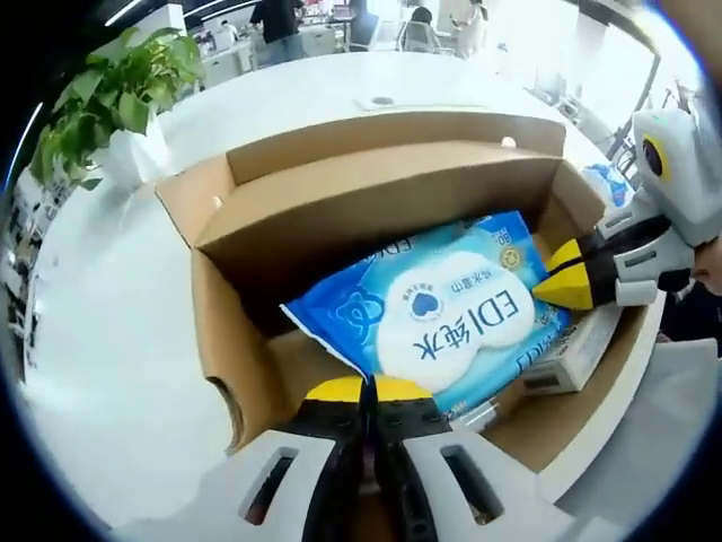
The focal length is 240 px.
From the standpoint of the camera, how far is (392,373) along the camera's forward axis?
0.374 feet

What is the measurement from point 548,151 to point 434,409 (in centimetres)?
24.6

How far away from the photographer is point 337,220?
0.121 meters

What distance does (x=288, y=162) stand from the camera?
0.219 m

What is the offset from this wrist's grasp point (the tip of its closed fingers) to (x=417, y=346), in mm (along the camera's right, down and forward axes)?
(28, -9, -3)

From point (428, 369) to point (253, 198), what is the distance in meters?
0.148

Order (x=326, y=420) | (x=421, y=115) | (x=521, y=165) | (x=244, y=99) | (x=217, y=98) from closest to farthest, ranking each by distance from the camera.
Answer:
1. (x=326, y=420)
2. (x=521, y=165)
3. (x=421, y=115)
4. (x=244, y=99)
5. (x=217, y=98)

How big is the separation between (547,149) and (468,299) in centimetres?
18.5

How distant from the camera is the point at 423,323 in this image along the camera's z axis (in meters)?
0.127

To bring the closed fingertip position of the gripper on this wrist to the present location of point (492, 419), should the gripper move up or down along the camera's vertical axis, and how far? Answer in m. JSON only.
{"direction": "down", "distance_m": 0.046}

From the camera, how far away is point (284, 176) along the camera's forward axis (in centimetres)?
18.2

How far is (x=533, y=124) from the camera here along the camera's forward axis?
17.2cm

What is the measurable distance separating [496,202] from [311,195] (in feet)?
0.461

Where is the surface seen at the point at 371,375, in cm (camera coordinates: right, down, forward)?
(0.1, 5.2, 10.8)

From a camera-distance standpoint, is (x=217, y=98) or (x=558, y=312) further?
(x=217, y=98)

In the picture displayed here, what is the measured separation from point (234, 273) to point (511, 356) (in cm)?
16.6

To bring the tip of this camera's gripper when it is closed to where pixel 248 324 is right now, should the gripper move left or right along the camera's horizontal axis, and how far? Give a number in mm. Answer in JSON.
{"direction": "left", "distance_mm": 69}

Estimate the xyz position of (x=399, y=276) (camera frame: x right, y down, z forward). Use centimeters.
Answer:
(1.8, 0.4, 14.1)

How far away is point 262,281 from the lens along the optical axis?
0.129m

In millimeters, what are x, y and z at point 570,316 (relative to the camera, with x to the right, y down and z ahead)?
(142, 34, 121)

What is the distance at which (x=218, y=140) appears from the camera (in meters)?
0.301

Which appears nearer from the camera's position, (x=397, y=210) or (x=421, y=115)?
(x=397, y=210)

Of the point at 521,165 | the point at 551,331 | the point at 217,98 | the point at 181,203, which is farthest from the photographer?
the point at 217,98

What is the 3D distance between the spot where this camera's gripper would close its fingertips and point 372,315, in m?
0.026

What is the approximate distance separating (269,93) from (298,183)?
0.471m

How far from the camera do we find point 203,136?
31.7cm

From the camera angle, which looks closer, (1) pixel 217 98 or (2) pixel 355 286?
(2) pixel 355 286
